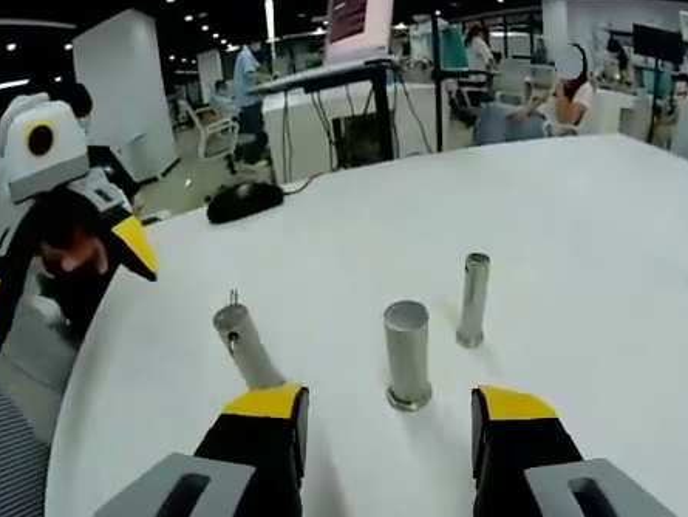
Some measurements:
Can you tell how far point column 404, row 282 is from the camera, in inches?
10 in
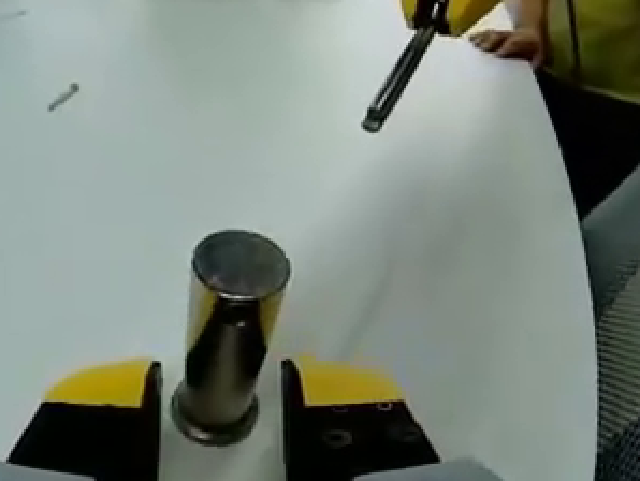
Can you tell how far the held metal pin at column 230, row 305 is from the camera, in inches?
3 in
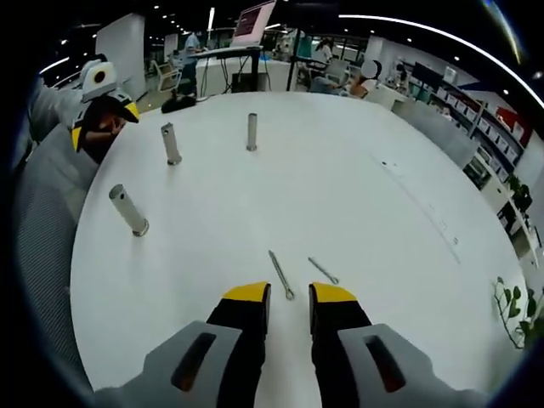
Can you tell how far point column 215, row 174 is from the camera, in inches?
9 in
